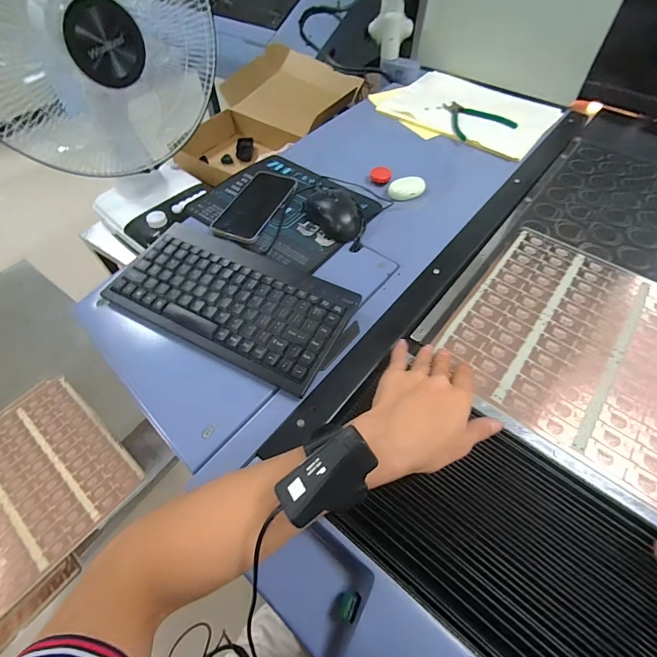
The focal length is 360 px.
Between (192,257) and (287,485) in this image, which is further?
(192,257)

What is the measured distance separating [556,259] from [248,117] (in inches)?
41.17

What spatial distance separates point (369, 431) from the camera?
279mm

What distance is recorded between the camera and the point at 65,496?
58.8 centimetres

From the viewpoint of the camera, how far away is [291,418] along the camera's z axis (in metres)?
0.370

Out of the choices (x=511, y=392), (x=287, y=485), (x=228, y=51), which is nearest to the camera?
(x=287, y=485)

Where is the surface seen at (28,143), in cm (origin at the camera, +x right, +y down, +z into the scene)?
(-57.2, -35.2, 68.6)

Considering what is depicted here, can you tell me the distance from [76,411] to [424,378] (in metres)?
0.658

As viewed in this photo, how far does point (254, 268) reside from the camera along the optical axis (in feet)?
1.517

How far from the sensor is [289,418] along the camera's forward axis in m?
0.370

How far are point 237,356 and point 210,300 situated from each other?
0.088 meters

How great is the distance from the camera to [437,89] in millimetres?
778

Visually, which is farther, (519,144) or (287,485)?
(519,144)

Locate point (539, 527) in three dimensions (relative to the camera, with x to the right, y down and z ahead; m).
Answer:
(0.188, 0.177, 0.320)

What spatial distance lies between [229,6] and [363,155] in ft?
4.604

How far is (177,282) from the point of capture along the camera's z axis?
0.454m

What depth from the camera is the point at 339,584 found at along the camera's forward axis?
0.322 metres

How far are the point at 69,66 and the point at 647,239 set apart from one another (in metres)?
1.046

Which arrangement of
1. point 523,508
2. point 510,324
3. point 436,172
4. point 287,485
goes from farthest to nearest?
1. point 436,172
2. point 510,324
3. point 523,508
4. point 287,485

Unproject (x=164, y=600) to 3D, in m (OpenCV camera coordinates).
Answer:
(-0.111, 0.184, 0.243)

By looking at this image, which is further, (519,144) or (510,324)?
(519,144)

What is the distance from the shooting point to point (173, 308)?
17.08 inches

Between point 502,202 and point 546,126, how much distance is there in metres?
0.254
